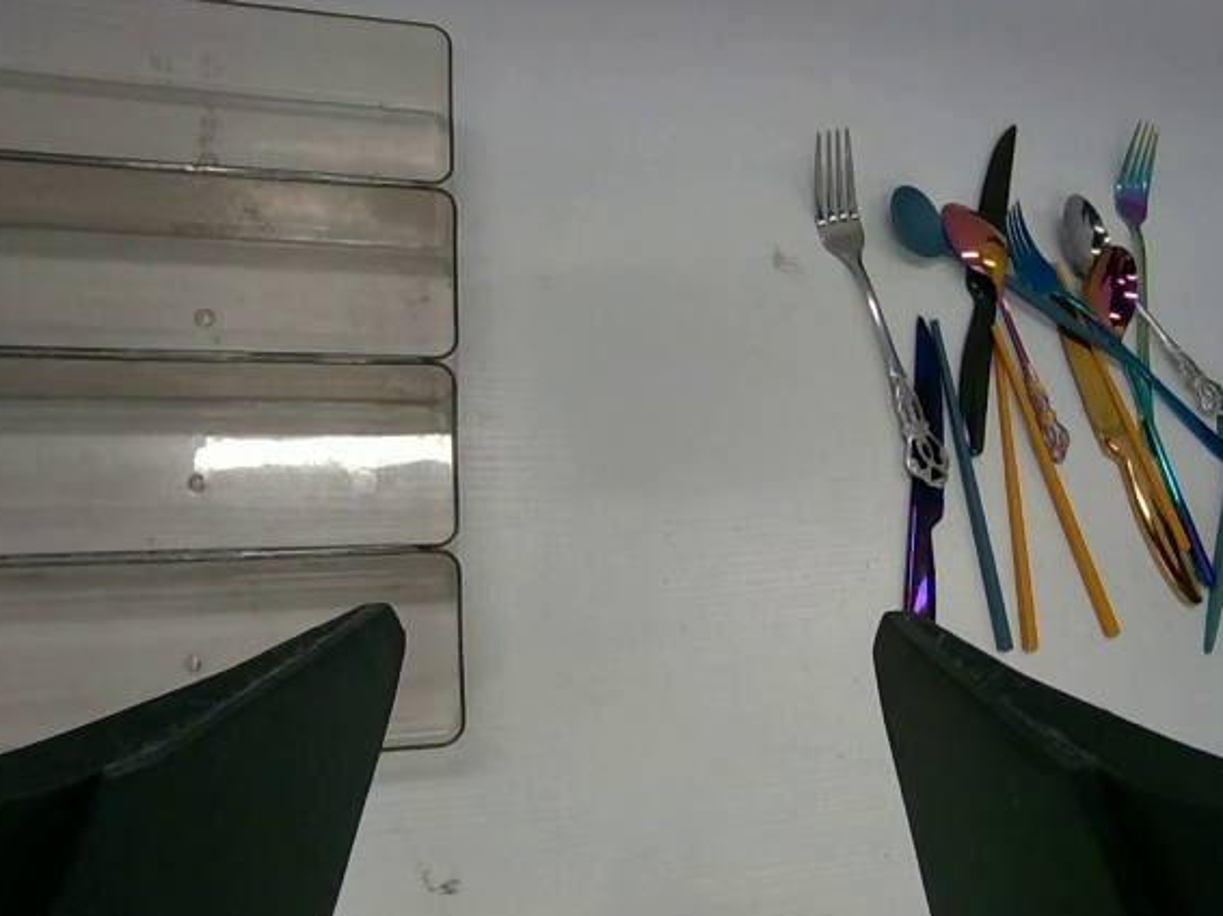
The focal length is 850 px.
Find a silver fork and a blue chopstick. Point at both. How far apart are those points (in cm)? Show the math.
Silver fork: pixel (837, 201), depth ~ 47.1 cm
Blue chopstick: pixel (947, 381), depth ~ 46.7 cm
Difference across the image ~ 11.8 cm
Depth difference = 47.1 - 46.7 = 0.4 cm
Distance = sqrt(difference across the image**2 + depth difference**2) = sqrt(11.8**2 + 0.4**2) = 11.8 cm
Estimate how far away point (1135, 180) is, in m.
0.522
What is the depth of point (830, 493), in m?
0.444
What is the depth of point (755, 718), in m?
0.415
